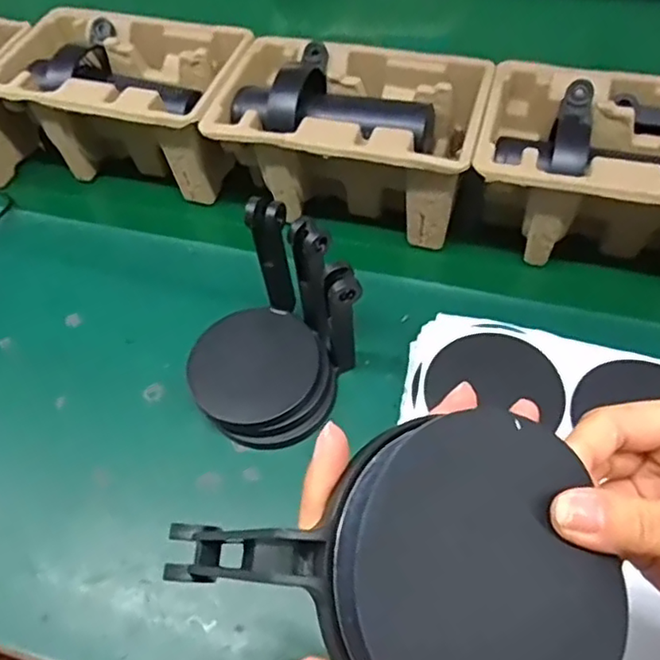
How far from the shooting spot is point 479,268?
54.8cm

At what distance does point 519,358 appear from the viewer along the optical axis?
17.49 inches

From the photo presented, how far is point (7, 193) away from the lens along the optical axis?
639 millimetres

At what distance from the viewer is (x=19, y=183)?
653 millimetres

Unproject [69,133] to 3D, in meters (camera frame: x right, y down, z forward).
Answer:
(-0.246, -0.185, 0.583)

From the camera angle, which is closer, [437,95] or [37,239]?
[437,95]

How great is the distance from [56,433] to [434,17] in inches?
30.29

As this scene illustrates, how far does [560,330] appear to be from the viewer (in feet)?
1.650

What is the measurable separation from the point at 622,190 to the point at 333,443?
344mm

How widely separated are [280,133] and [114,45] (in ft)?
0.734

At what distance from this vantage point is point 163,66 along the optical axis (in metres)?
0.611

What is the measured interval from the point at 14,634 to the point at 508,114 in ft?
1.801

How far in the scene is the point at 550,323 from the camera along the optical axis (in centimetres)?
50.3

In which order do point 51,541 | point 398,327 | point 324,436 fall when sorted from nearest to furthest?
point 324,436, point 51,541, point 398,327

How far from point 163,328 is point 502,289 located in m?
0.294

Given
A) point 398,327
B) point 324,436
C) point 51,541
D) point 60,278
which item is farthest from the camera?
point 60,278

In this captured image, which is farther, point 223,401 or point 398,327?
point 398,327

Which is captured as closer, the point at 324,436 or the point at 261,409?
the point at 324,436

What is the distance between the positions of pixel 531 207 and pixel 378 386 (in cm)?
18.8

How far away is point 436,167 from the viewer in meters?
0.472

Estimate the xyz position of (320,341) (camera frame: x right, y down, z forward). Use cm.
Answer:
(-0.8, 0.9, 47.5)

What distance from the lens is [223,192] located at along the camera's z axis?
1.989 ft

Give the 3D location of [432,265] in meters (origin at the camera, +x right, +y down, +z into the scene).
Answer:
(0.092, -0.058, 0.554)
